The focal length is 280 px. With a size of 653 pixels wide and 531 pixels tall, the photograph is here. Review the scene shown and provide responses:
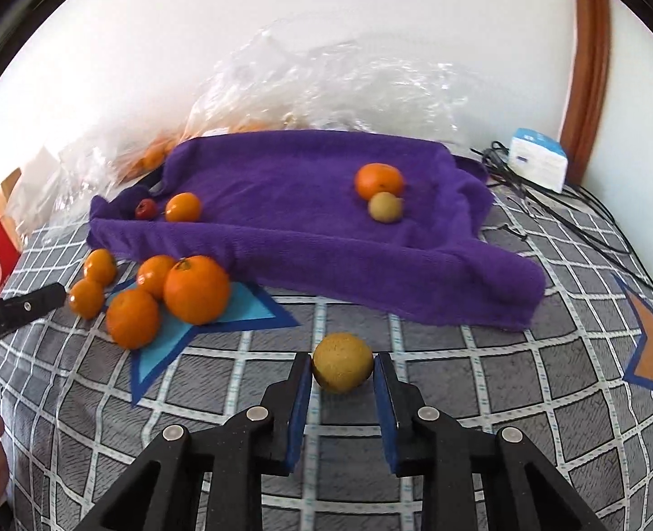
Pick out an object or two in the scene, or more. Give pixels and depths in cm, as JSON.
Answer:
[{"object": "tan fruit", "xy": [343, 362], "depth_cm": 10.5}, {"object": "purple towel", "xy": [292, 235], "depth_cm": 15.6}]

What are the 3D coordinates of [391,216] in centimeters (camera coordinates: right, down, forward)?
(4.9, -3.8, 20.6)

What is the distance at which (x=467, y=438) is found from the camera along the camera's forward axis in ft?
0.19

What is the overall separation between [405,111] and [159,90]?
448 millimetres

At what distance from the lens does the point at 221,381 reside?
5.13 inches

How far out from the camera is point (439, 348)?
137 mm

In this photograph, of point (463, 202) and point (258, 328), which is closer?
point (258, 328)

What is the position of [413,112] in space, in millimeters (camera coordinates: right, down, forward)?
(121, -224, 348)

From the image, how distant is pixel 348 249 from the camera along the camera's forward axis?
0.486 feet

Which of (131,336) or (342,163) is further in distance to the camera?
(342,163)

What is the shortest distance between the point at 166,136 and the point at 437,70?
1.414 ft

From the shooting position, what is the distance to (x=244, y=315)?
0.535 ft

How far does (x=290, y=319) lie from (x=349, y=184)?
0.15m

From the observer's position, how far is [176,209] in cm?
21.4

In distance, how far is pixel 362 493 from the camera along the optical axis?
0.286 feet

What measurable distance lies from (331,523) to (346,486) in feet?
0.06

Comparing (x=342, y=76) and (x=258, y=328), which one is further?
(x=342, y=76)

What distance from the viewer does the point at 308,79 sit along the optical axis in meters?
0.36
